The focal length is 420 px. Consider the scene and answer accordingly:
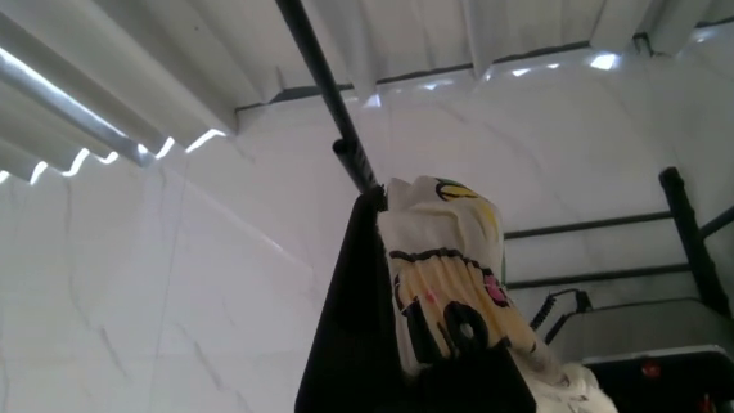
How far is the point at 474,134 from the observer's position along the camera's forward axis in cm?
135.3

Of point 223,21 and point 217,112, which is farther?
point 217,112

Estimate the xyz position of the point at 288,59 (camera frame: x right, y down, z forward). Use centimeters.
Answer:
(-27.1, -50.7, 143.3)

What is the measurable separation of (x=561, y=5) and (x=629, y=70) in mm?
300

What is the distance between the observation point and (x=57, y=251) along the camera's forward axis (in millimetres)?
1568

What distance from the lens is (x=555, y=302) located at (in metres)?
1.095

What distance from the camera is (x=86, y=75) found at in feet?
4.094

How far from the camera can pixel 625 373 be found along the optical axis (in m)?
0.799

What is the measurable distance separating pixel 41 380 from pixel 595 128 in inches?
78.49

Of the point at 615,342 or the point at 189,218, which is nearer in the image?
the point at 615,342

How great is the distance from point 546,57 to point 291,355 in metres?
1.247

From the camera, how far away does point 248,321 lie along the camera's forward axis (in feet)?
4.234

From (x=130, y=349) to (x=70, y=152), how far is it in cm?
90.8

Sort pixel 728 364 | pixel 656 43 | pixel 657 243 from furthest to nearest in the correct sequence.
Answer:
pixel 656 43 → pixel 657 243 → pixel 728 364

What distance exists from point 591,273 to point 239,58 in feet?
4.142

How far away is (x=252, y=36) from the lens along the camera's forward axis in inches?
52.08

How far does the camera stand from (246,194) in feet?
4.822

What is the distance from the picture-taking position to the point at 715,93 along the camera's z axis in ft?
4.021

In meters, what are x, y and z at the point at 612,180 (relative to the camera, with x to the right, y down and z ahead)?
(0.698, -0.073, 1.199)

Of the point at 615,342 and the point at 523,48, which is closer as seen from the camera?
the point at 615,342

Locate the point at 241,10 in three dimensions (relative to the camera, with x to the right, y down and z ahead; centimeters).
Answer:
(-37.0, -57.4, 120.8)

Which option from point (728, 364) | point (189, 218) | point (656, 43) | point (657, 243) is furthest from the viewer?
point (189, 218)

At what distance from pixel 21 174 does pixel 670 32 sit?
96.50 inches
